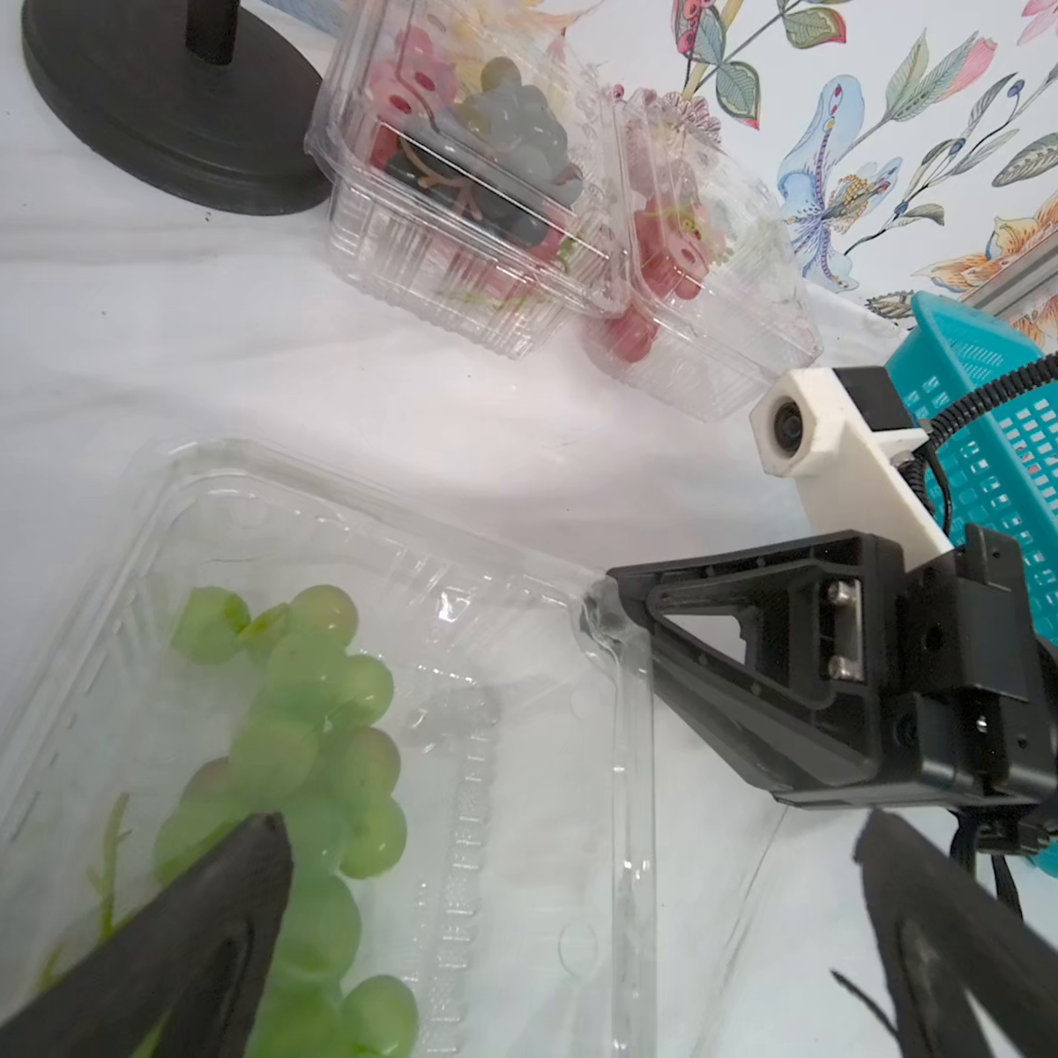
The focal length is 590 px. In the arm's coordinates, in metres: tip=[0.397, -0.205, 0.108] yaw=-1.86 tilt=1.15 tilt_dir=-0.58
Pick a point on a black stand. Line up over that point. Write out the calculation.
Black stand: at (192, 115)
Where the gripper would land: (381, 890)
Gap right in the picture ≈ -0.123 m
Gap up in the picture ≈ 0.230 m
Picture right, in the arm's axes = (cos(yaw), sin(yaw)) = (cos(-1.86), sin(-1.86)) = (-0.285, -0.958)
Picture up, in the arm's axes = (-sin(yaw), cos(yaw)) = (0.958, -0.285)
Move = gap right × picture right + gap up × picture up = -0.123 × (-0.285, -0.958) + 0.230 × (0.958, -0.285) = (0.255, 0.052) m
Goal = tip + move = (0.397, -0.205) + (0.255, 0.052) = (0.652, -0.153) m
Length of the move = √(0.255² + 0.052²) = 0.260 m
Lined up before moving (within 0.02 m)? 0.260 ≥ 0.02, so no
